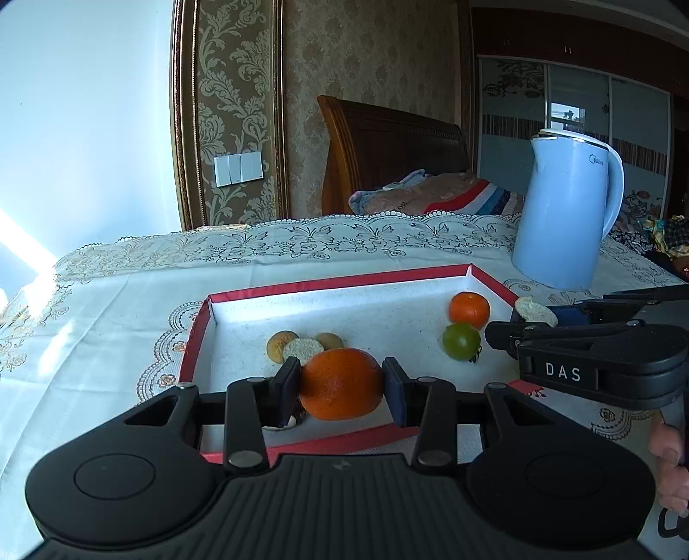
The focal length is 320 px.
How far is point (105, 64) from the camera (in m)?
0.50
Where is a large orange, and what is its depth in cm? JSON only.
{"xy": [340, 384], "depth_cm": 12.8}
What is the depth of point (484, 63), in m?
2.73
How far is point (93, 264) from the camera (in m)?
0.48
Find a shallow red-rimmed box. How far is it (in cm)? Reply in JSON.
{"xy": [383, 313], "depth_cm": 34.0}
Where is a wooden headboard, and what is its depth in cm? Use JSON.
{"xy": [377, 144], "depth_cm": 135.7}
